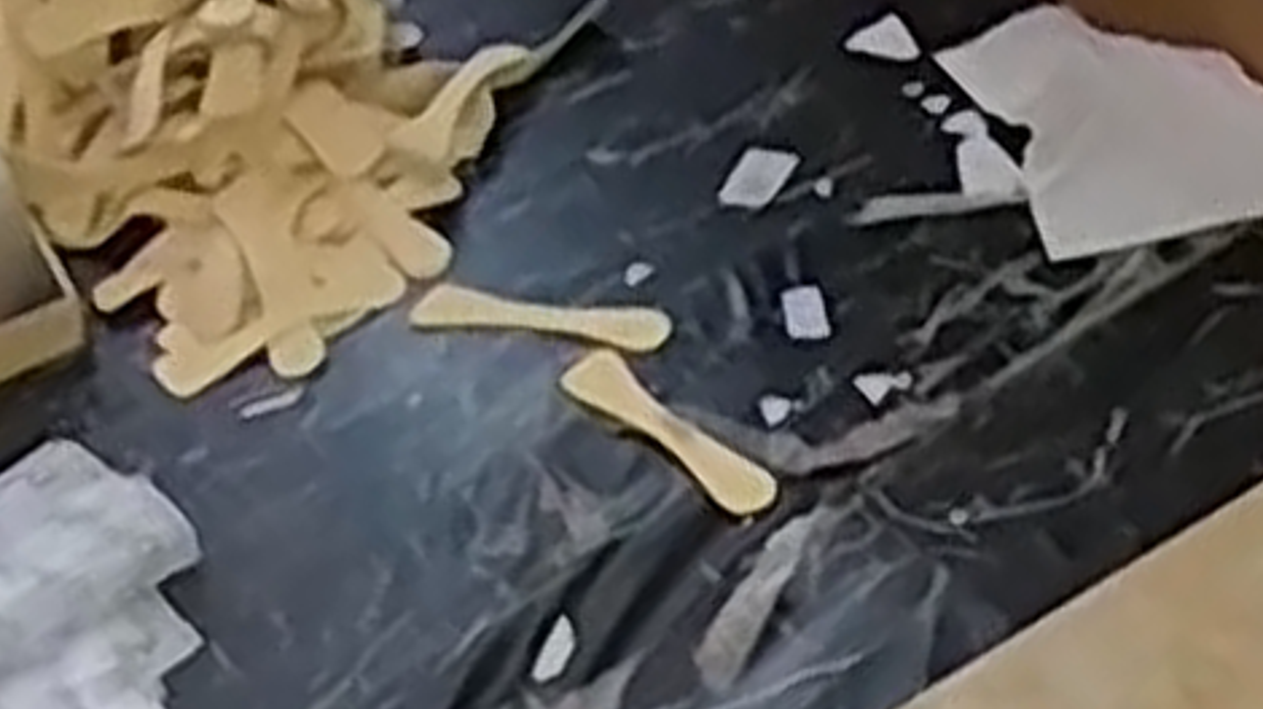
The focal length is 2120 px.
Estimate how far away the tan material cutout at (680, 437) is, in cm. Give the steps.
Endpoints: (573, 360), (771, 507)
Actual size ~ 12.5 cm
Size in the image = sqrt((771 - 573)**2 + (507 - 360)**2) = 247 px
Distance = focal length * actual size / size in the image = 2120 * 12.5 / 247 = 107.3 cm
